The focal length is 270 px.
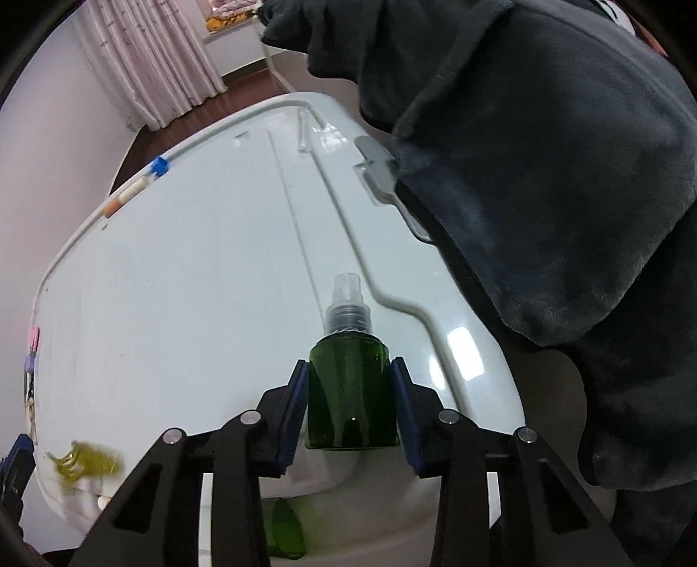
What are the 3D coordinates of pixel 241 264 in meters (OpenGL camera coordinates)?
(-0.075, 0.026, -0.170)

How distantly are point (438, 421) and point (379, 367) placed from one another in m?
0.040

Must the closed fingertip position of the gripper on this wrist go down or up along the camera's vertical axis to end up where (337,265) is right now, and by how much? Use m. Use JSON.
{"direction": "up", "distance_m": 0.059}

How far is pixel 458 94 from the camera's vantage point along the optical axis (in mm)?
102

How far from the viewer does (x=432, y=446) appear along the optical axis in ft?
0.222

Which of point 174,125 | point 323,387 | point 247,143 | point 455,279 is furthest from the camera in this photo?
point 174,125

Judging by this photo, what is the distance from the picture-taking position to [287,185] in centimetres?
19.1

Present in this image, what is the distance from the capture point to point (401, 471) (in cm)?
11.1

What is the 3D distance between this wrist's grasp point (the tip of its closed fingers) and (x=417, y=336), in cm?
3.8

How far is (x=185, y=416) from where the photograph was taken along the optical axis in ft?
0.452

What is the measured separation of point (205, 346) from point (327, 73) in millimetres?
326

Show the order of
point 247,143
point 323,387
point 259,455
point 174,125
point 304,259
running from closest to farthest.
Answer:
point 259,455
point 323,387
point 304,259
point 247,143
point 174,125

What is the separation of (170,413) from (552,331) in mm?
228

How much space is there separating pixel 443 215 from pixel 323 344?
0.092 meters

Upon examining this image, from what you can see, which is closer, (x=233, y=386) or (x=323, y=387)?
(x=323, y=387)

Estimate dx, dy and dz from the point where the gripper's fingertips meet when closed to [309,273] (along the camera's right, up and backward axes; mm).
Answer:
(-27, 54, -30)

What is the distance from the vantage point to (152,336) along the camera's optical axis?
0.164m

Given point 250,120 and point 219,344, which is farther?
point 250,120

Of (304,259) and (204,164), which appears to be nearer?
(304,259)

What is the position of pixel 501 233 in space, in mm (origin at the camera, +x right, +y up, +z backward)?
(72, 33, -113)

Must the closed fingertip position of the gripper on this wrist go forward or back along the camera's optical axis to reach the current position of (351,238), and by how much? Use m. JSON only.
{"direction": "forward", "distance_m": 0.033}

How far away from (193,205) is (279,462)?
0.234 meters

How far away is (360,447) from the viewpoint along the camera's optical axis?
9.2 cm

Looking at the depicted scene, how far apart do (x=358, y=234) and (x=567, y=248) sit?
0.113 meters

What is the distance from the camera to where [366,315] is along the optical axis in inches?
5.00

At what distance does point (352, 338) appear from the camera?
11.1 centimetres

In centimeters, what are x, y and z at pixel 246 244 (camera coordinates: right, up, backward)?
(-7.4, 4.1, -17.6)
